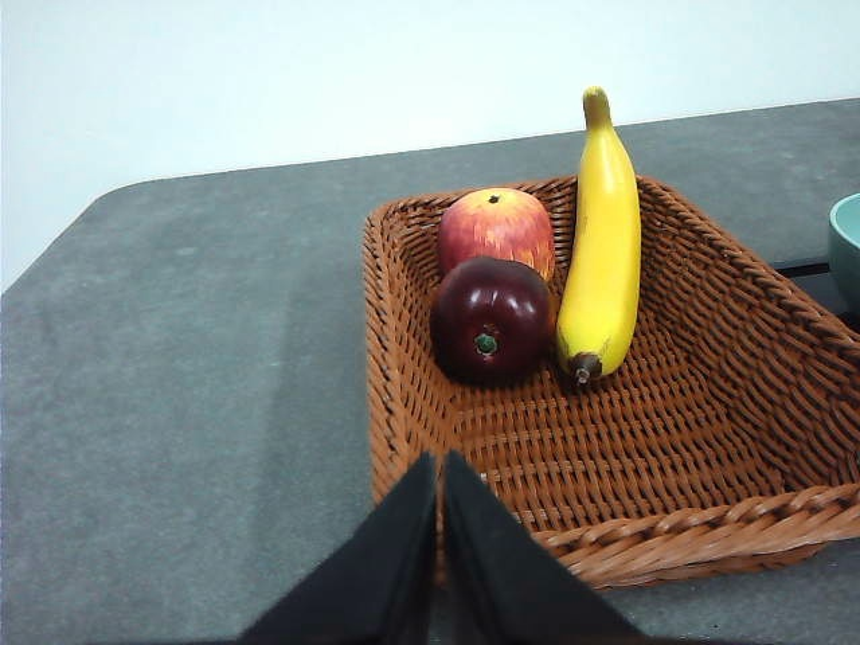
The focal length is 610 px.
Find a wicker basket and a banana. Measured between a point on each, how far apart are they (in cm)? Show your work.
Wicker basket: at (703, 460), depth ≈ 26.5 cm
Banana: at (598, 308), depth ≈ 29.9 cm
Difference across the image ≈ 7.6 cm
Depth difference = 29.9 - 26.5 = 3.4 cm
Straight-line distance = sqrt(difference across the image^2 + depth difference^2) = sqrt(7.6^2 + 3.4^2) = 8.3 cm
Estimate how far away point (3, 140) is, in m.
0.63
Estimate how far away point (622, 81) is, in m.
0.68
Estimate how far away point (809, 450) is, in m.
0.25
